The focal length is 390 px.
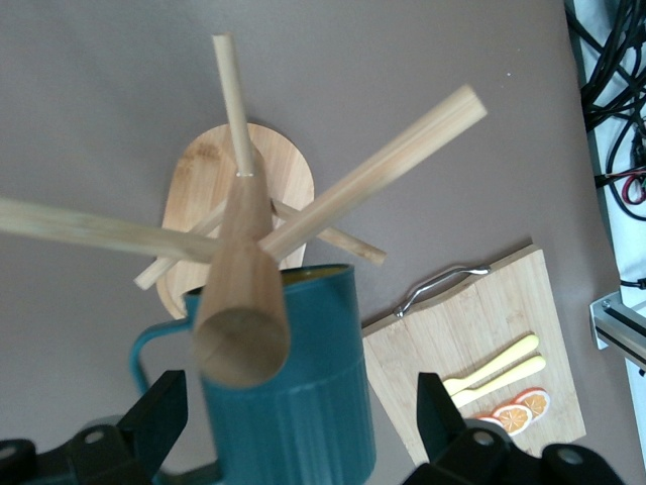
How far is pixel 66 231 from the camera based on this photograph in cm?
11.7

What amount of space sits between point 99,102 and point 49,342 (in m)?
0.24

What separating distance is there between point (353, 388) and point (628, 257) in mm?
487

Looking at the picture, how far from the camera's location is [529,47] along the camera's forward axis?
0.37 m

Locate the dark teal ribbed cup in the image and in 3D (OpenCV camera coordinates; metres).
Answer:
(304, 394), at (-0.008, 0.055, 0.144)

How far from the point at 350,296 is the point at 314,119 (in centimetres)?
23.8

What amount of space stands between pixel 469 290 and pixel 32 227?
407 mm

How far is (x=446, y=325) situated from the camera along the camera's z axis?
0.45 metres

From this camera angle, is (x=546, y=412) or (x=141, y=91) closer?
(x=141, y=91)

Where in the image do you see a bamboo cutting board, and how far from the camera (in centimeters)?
(475,333), 45.6 centimeters

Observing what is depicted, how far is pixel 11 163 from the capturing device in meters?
0.33

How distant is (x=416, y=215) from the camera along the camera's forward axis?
0.41 metres

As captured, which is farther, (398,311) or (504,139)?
(398,311)

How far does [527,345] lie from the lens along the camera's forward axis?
0.47 metres

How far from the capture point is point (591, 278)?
474 millimetres

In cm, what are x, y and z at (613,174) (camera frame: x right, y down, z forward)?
(32.2, -8.1, 43.4)

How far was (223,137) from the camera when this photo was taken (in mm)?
341

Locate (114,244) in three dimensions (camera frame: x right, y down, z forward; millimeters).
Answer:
(-66, -1, 121)

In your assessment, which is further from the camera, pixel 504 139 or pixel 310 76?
pixel 504 139

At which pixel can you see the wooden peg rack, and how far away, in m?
(240,293), 0.100 m
